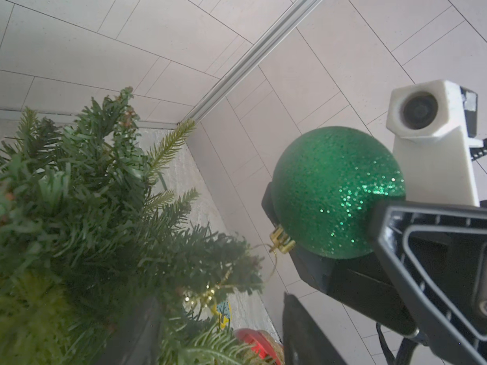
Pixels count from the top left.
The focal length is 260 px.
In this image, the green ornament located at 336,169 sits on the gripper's right.
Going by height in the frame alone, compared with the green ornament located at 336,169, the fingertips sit lower.
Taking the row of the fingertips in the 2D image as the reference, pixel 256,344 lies below it.
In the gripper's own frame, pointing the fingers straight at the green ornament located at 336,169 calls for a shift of 5 centimetres right and 3 centimetres up.
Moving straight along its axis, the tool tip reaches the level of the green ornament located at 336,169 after 3 centimetres.
